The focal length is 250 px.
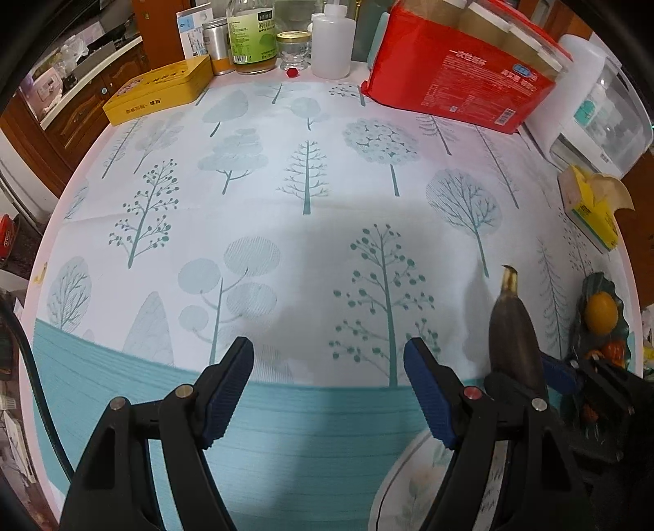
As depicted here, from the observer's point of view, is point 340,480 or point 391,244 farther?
point 391,244

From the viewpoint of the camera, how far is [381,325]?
0.171 meters

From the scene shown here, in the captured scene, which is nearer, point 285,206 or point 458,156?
point 285,206

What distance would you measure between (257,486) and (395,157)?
0.310 metres

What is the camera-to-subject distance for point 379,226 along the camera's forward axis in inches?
7.78

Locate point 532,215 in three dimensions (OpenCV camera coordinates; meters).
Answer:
(0.256, -0.076, 0.225)

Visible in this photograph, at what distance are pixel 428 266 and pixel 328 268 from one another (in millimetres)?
80

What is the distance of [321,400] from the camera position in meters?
0.151

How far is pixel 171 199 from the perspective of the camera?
0.196m

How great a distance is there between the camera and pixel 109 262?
0.171 meters

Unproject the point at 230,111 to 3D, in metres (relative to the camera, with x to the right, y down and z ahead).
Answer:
(-0.118, -0.205, 0.247)

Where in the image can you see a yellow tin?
(160,88)

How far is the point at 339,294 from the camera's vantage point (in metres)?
0.176

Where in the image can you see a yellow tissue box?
(592, 208)

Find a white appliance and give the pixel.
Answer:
[592, 106]

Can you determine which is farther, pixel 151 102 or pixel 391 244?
pixel 151 102

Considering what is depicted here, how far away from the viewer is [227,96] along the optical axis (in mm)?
262

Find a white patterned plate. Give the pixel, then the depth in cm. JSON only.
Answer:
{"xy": [413, 481], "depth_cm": 13.0}

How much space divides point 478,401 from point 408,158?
237 mm

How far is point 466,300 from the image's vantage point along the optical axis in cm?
18.1

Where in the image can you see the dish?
(592,286)

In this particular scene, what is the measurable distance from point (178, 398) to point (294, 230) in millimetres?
149
